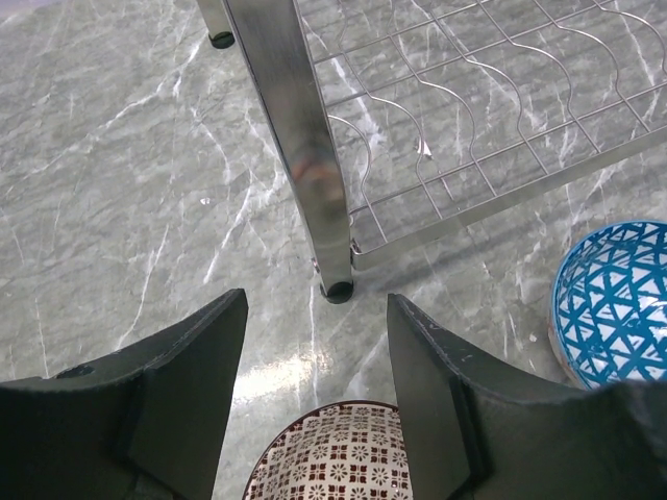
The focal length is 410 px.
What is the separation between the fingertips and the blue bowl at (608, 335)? ~0.216m.
